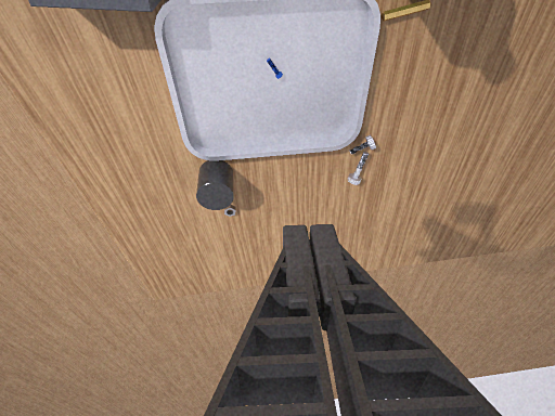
[INFO] the cylinder side-to-side offset relative to the gripper: Left 7.6 centimetres
[INFO] the tray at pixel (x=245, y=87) distance along gripper axis: 27.8 centimetres
[INFO] fingers closest to the bolt at pixel (x=274, y=68) or the bolt at pixel (x=356, y=176): The bolt at pixel (x=274, y=68)
